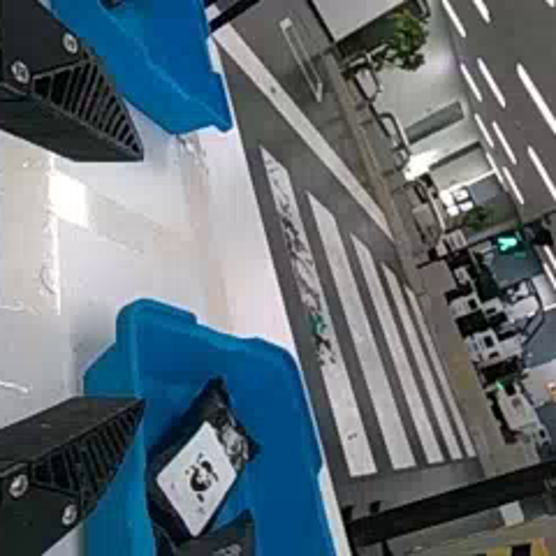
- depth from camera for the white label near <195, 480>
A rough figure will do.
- Somewhere near 38 centimeters.
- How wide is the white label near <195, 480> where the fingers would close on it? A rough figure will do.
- I'd say 6 centimeters.
